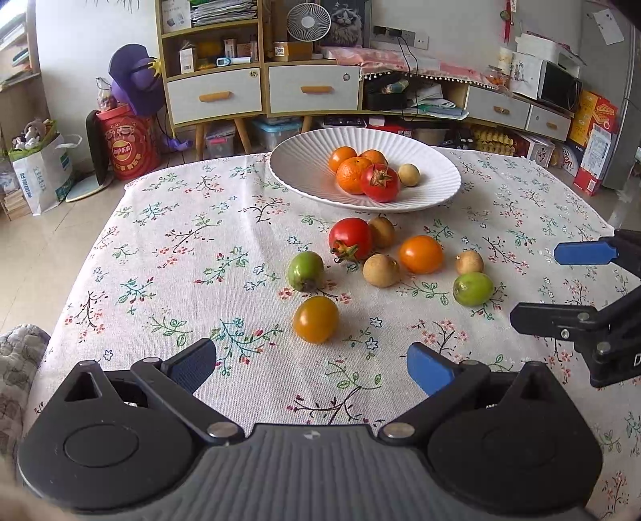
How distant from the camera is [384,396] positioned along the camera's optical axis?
6.60 inches

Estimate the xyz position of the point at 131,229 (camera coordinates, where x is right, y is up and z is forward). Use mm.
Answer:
(-202, 50, 289)

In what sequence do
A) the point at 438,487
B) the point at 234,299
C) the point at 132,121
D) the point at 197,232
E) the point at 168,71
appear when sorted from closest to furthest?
the point at 438,487 < the point at 234,299 < the point at 197,232 < the point at 168,71 < the point at 132,121

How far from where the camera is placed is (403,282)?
23.5 cm

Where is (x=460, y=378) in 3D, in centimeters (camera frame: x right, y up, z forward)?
(4.7, -3.3, 8.2)

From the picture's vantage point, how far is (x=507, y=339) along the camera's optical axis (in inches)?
7.51

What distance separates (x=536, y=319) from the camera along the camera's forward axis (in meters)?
0.125

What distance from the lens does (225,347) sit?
0.629 feet

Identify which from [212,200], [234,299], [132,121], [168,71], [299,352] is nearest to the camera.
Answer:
[299,352]

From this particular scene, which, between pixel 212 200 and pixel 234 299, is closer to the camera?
pixel 234 299

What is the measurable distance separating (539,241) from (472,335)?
193 millimetres

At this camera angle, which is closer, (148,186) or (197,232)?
(197,232)

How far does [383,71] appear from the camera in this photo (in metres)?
0.978

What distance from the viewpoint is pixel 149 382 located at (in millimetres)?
76

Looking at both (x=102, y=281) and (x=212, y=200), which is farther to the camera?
(x=212, y=200)

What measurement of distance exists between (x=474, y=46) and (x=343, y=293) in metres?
1.761

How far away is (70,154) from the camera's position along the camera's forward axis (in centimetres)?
103.5

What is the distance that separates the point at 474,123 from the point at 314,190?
1376mm

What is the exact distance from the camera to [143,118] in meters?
0.986

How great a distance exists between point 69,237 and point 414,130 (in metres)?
1.530

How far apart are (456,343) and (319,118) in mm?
1201

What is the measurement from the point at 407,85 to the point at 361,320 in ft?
3.948

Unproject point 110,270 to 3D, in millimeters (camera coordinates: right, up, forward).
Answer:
(-196, 4, 243)
